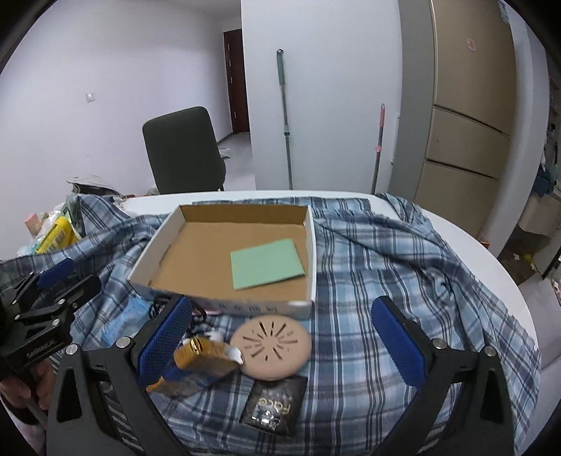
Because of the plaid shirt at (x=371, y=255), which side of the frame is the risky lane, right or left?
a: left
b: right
b: right

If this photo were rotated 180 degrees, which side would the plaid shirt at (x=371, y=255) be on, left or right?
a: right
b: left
b: left

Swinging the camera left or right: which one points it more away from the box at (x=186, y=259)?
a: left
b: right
b: right

